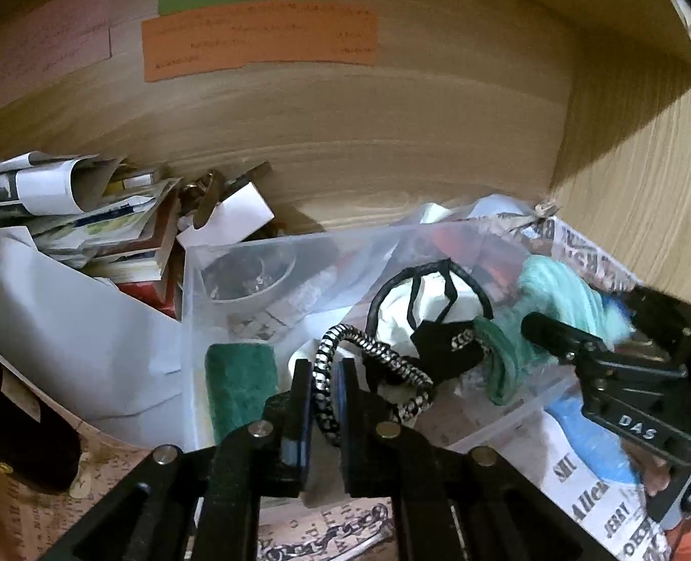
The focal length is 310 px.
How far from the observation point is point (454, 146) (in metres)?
0.324

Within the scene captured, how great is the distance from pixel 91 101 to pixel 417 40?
1.011ft

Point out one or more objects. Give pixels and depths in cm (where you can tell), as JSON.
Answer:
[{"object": "side panel", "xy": [642, 176]}, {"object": "dark green sponge", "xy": [240, 384], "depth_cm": 13.2}, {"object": "green cloth", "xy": [500, 363], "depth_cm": 15.6}, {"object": "black-and-white braided cord", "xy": [389, 358]}, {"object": "clear plastic bin", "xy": [247, 247]}]

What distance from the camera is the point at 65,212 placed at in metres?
0.124

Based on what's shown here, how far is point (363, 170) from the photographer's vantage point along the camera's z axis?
12.21 inches

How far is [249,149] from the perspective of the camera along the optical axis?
0.259 m

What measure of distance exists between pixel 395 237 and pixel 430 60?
198 millimetres

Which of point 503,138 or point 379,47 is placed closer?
point 379,47

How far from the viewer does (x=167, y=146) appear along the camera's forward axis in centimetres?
22.6

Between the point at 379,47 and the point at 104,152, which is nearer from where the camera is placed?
the point at 104,152

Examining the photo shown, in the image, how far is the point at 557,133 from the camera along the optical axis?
1.138 ft

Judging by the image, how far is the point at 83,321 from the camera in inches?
5.48

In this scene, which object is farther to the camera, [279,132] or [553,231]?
[553,231]

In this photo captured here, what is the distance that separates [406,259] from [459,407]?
0.448 ft

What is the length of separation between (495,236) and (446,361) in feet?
0.514

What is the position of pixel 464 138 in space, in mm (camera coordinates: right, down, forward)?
(141, -166, 321)

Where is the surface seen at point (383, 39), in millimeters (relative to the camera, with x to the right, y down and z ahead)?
(39, -226, 227)

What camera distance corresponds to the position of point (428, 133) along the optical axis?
305mm
